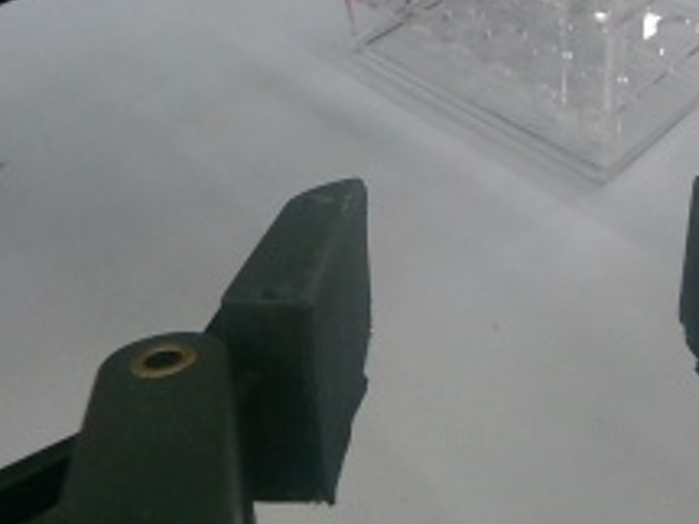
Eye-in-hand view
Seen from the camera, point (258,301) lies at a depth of 0.077 m.
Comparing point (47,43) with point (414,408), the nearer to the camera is point (414,408).
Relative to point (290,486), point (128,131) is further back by 0.256 m.
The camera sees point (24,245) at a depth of 0.299 m.
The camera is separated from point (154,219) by 0.295 m.
